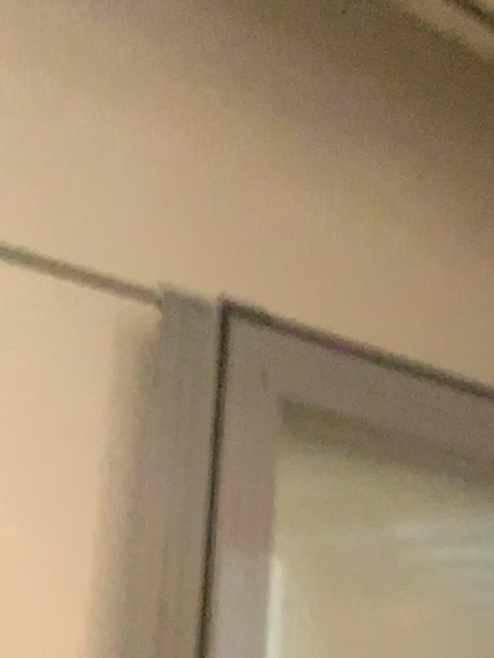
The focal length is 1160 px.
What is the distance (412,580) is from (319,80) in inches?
23.1

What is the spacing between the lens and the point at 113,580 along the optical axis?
3.48ft

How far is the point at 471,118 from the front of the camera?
1.52m

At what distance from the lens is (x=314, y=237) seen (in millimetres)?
1298

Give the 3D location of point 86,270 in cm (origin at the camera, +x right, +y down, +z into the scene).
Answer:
(-15, -5, 109)

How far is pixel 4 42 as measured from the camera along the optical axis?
1.10 metres

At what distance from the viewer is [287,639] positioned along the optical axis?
1.15 m

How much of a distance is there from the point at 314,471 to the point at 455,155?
49 cm

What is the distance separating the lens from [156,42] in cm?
121

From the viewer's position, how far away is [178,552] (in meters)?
0.92

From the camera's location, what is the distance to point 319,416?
4.02ft

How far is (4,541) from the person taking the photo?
3.28 ft

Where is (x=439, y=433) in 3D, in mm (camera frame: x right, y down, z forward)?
(218, 118, 1297)

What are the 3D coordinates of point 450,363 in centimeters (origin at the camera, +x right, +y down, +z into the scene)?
(24, 4, 138)
